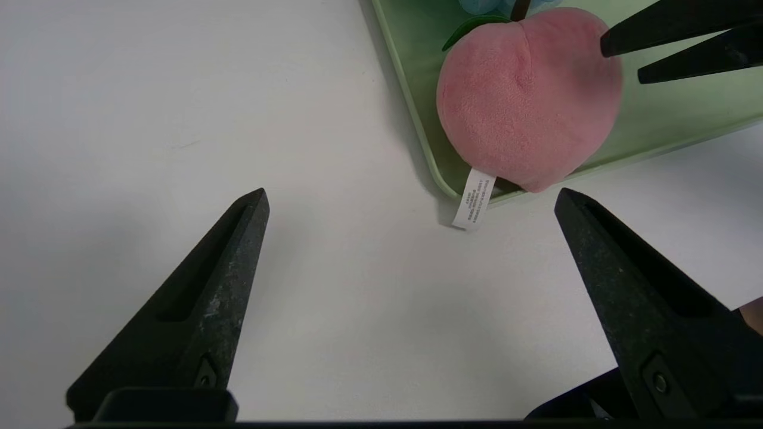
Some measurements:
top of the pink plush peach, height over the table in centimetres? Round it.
~9 centimeters.
